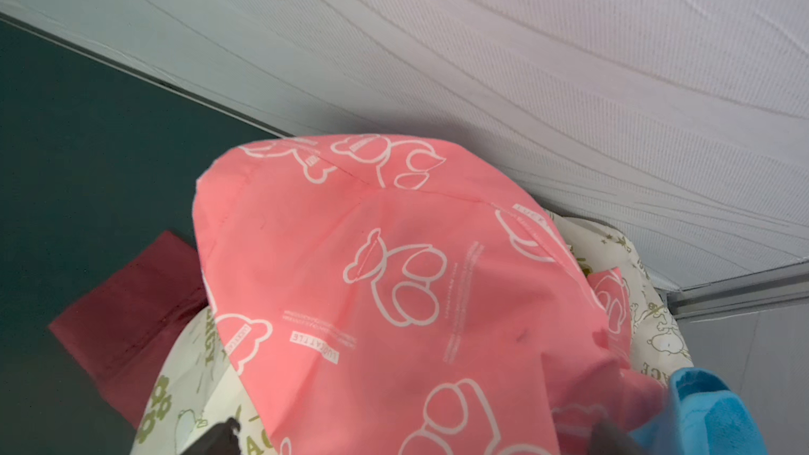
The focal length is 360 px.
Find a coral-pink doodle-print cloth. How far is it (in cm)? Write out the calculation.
Pixel: (411, 318)
Edge pixels: (269, 434), (575, 260)
Span in the image = sqrt((575 - 269)^2 + (434 - 260)^2) = 352 px
Physical span ≈ 15.9 cm
Distance = focal length * physical span / span in the image = 360 * 15.9 / 352 = 16.3 cm
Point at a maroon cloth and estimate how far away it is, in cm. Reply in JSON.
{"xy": [120, 326], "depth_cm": 25.9}
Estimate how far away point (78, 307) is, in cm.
26.3
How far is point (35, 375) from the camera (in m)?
0.25
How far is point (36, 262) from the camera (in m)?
0.27
